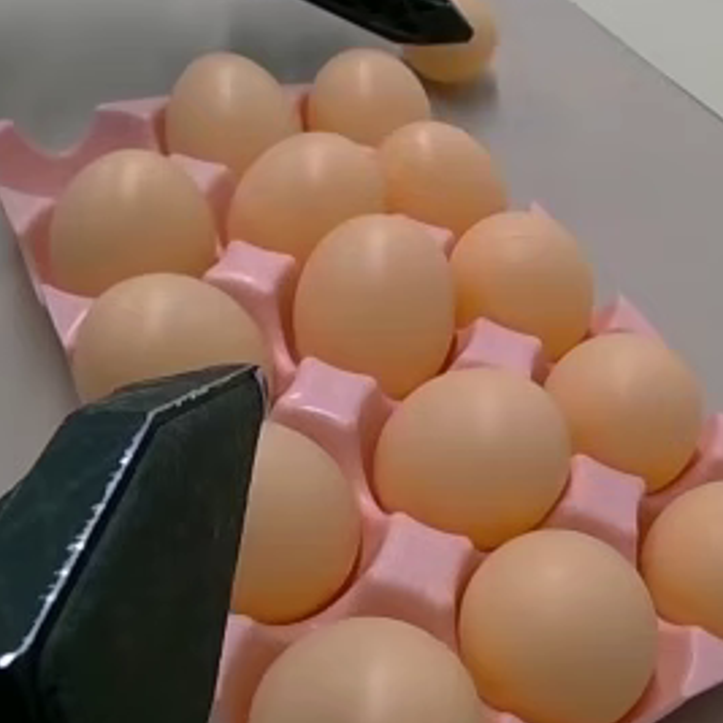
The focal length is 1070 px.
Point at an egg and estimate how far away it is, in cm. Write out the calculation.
Position in the image: (561, 632)
Endpoints: (470, 585), (652, 676)
Size in the image = √((652 − 470)² + (676 − 585)²) = 203 px
True size ≈ 3.9 cm
Depth = focal length × true size ÷ size in the image = 1070 × 3.9 ÷ 203 = 20.6 cm
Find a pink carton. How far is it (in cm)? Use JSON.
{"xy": [410, 578], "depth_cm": 21.1}
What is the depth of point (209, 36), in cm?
42.3
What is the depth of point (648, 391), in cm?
24.9
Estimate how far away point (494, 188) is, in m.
0.312
